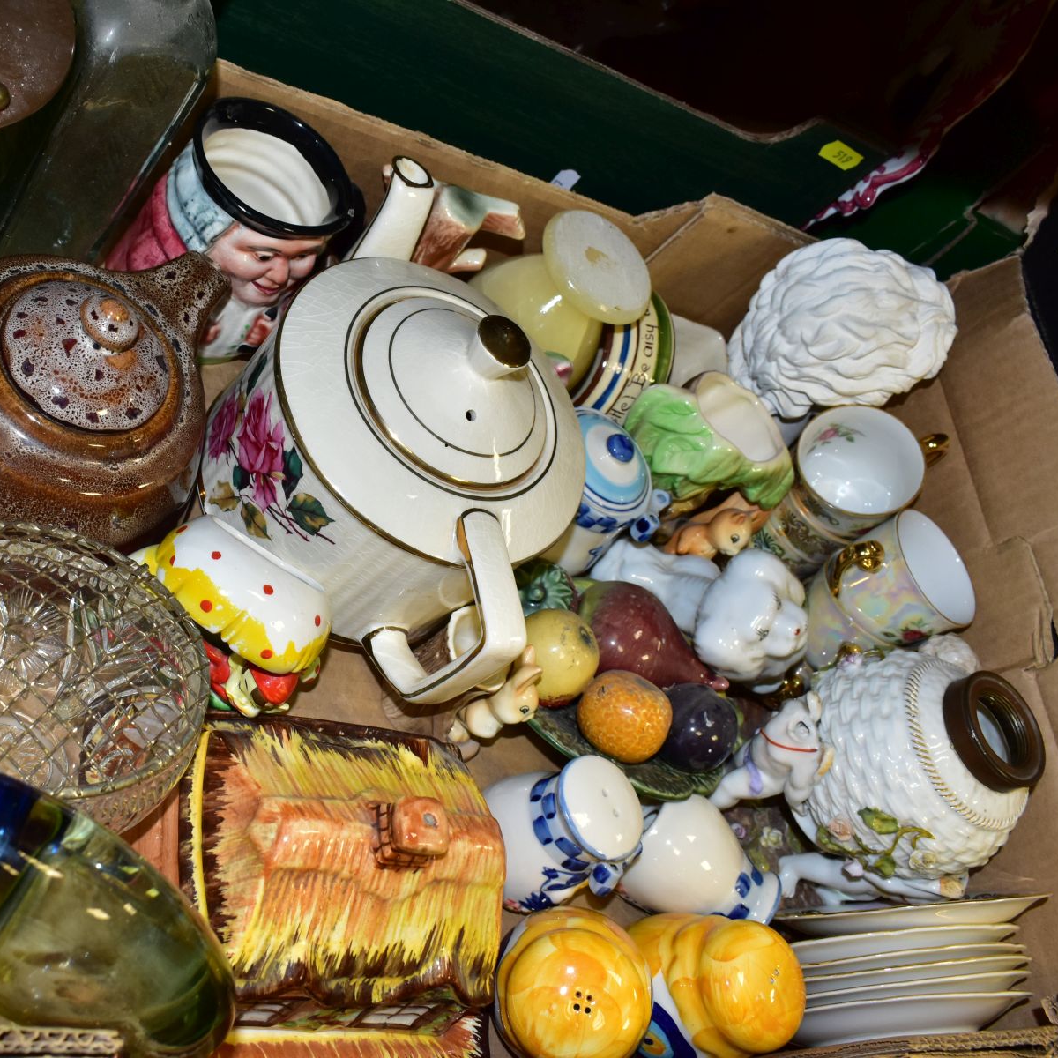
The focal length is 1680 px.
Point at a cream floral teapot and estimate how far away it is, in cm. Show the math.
Position in the image: (401, 454)
Opposite edges: (397, 159), (449, 696)
Size in pixels = √((449 − 397)² + (696 − 159)²) = 540 px
Real size ≈ 25.3 cm
Distance from the camera = focal length × real size / size in pixels = 1680 × 25.3 / 540 = 78.7 cm
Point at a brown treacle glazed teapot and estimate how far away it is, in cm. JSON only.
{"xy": [44, 403], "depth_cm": 70.1}
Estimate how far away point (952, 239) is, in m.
1.121
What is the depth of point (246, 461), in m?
0.793
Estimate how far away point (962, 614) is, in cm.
96.1
